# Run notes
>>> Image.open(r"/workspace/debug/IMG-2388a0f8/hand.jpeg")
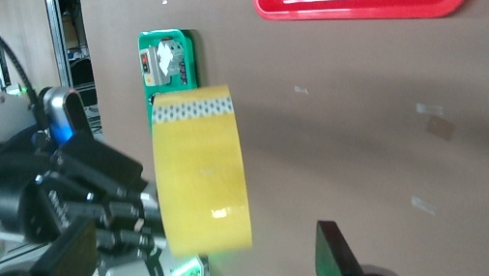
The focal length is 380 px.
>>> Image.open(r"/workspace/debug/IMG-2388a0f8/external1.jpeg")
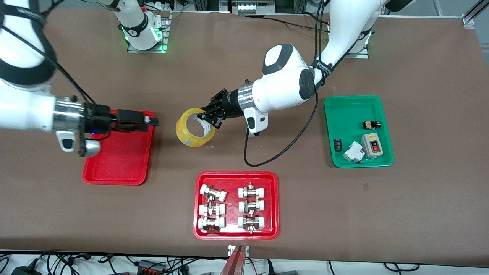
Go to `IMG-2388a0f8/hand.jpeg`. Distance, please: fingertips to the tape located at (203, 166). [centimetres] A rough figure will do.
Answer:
The tape located at (203, 166) is 5 centimetres away.
